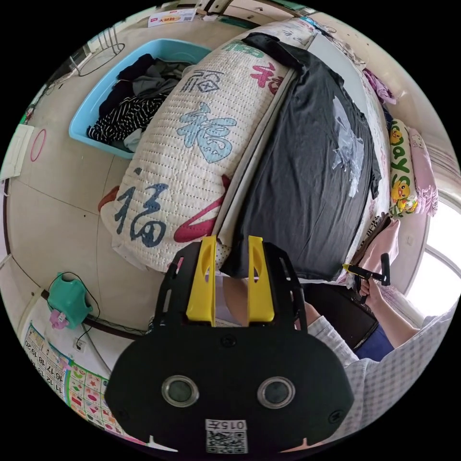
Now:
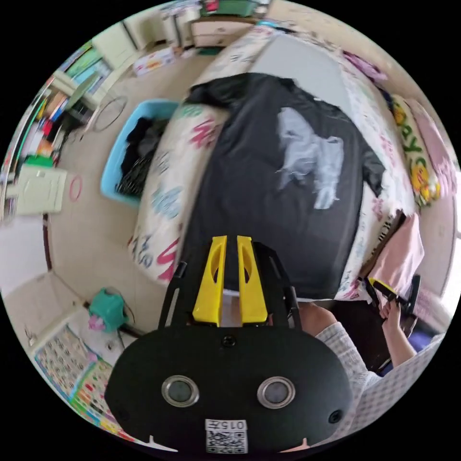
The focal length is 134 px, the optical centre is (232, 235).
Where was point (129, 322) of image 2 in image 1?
[93, 313]
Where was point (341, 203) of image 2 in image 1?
[358, 195]
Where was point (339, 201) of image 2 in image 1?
[358, 193]
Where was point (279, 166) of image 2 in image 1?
[335, 146]
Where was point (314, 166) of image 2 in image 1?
[350, 157]
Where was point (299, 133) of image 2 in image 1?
[344, 123]
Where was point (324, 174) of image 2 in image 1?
[355, 166]
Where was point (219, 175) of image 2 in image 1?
[291, 127]
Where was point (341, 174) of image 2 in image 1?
[361, 171]
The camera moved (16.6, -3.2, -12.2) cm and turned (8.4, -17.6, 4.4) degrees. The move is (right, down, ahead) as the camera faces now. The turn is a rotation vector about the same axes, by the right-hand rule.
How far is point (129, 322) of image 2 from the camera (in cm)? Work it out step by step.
Match in image 1: (93, 313)
Lens distortion: too large to triangulate
Depth by eye ≈ 88.9 cm
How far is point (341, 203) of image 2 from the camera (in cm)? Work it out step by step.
Match in image 1: (358, 195)
Lens distortion: too large to triangulate
Depth by eye ≈ 31.6 cm
